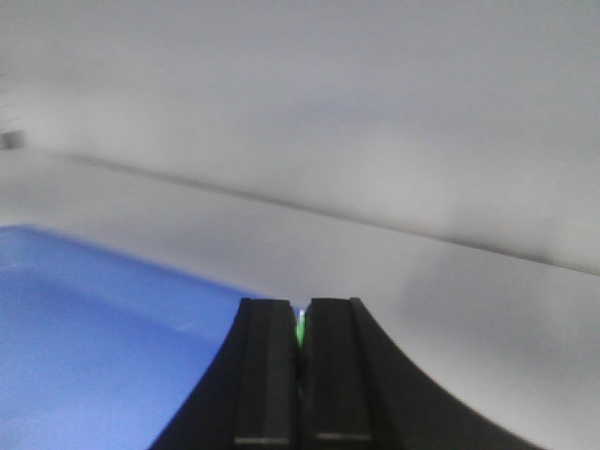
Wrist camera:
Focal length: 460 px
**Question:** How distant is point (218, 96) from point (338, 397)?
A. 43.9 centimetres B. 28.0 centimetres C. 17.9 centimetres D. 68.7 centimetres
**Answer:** A

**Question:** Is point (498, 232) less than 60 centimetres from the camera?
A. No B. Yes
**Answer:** B

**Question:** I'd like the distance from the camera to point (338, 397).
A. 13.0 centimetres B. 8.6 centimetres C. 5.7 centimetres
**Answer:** B

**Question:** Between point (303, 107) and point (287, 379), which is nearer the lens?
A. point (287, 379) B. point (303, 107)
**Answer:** A

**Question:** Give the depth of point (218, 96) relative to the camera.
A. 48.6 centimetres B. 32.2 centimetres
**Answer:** A

